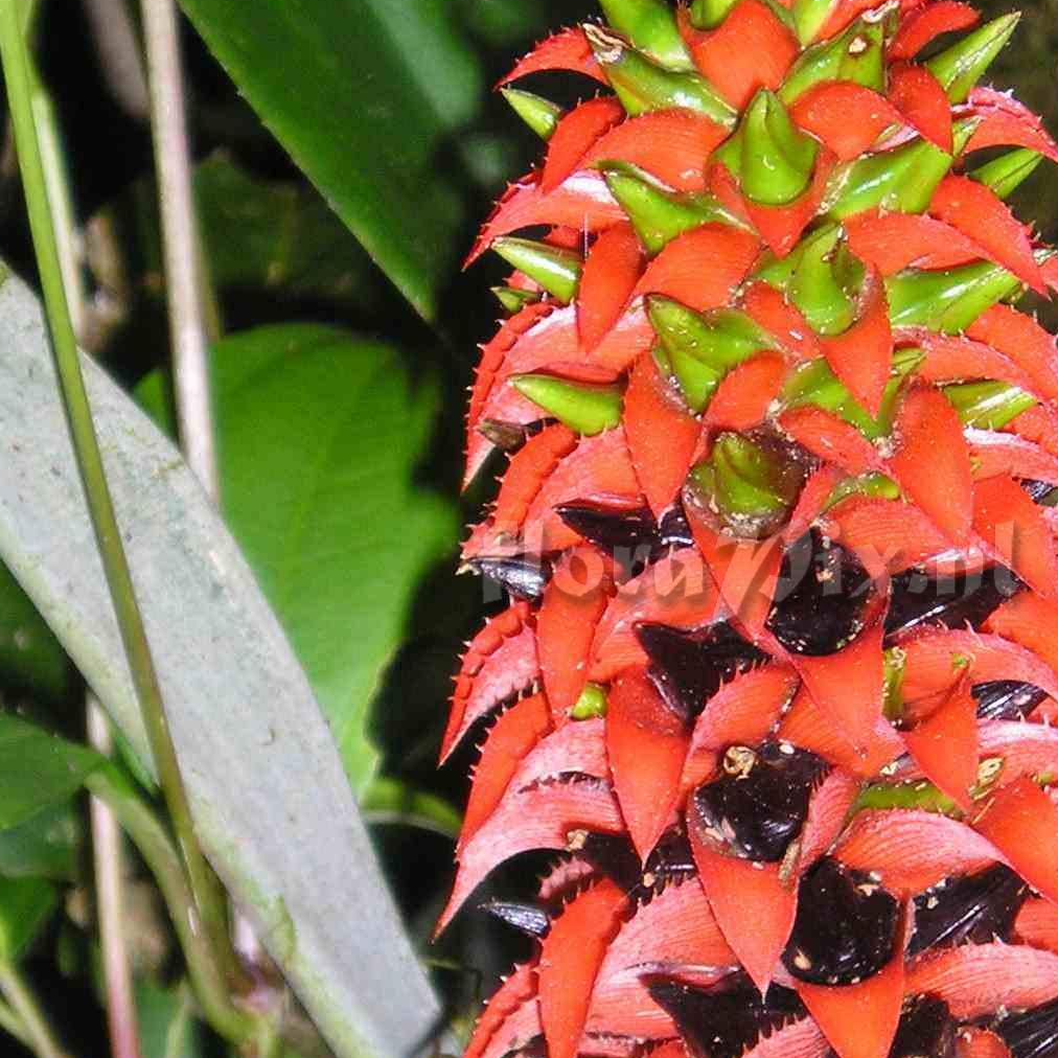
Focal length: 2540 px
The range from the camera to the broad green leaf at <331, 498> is 0.326 meters.
